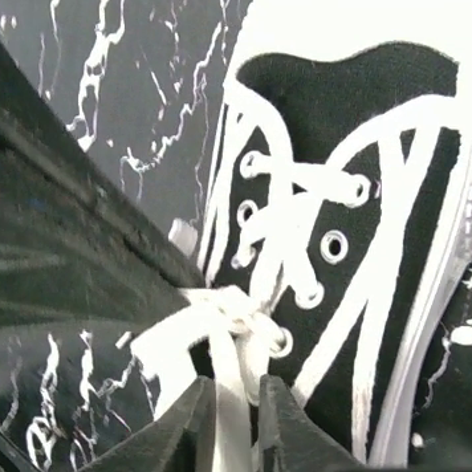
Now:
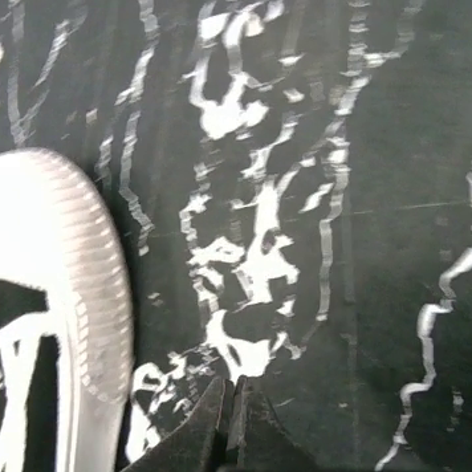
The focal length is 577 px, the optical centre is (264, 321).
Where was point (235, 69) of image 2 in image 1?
out of view
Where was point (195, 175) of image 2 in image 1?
out of view
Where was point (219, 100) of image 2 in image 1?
out of view
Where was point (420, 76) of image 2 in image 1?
out of view
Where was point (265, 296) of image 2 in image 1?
out of view
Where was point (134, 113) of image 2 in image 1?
out of view
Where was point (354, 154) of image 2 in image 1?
out of view
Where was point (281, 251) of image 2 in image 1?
out of view
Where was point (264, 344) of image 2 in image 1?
out of view
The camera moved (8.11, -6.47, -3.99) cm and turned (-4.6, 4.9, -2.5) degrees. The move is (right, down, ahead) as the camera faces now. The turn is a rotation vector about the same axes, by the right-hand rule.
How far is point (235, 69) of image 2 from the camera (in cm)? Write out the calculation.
Match in image 1: out of view, so can't triangulate
Estimated depth ~ 18.8 cm
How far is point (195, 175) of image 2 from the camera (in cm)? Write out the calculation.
Match in image 1: out of view, so can't triangulate
Estimated depth ~ 20.5 cm
